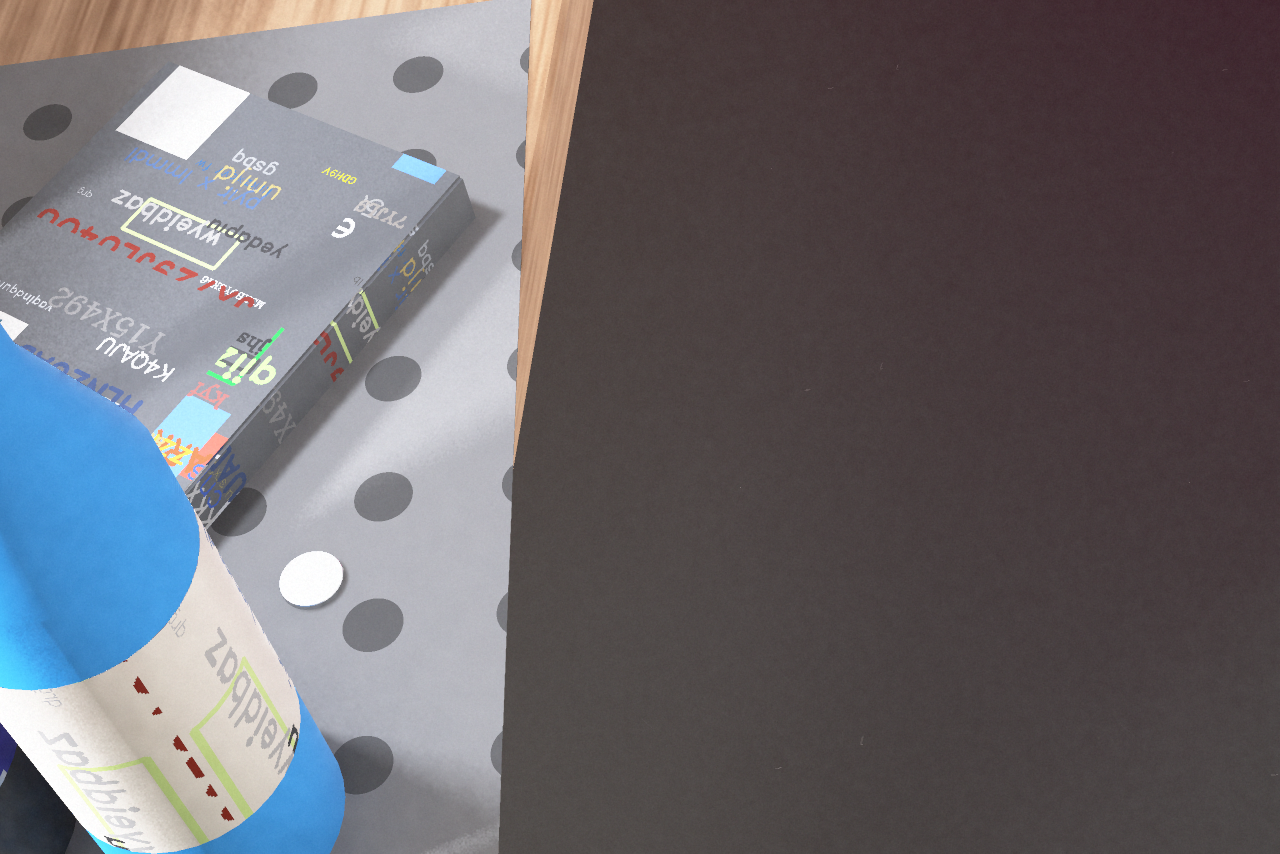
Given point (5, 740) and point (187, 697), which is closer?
point (187, 697)

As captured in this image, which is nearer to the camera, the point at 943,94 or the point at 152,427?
the point at 152,427

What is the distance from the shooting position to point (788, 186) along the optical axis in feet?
6.287

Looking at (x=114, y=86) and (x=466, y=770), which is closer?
(x=466, y=770)

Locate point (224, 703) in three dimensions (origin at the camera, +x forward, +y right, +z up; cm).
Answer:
(49.5, -9.2, -6.1)

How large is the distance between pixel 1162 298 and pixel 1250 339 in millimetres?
79

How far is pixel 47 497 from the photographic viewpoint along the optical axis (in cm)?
43.3

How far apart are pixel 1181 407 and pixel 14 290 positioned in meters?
1.199

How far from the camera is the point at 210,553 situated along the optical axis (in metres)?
0.485

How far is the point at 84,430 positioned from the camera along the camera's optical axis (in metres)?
0.441

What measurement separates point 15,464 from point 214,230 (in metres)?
0.255

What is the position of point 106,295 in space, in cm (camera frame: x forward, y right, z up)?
(66.4, -15.9, 3.9)

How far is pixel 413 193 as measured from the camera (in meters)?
0.668

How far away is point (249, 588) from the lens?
2.009ft

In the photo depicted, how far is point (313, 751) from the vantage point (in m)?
0.544

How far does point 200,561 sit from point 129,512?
3.2cm

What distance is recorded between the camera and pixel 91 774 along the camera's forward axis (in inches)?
19.30

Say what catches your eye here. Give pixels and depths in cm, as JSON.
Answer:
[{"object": "coin", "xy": [311, 580], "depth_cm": 60.8}]
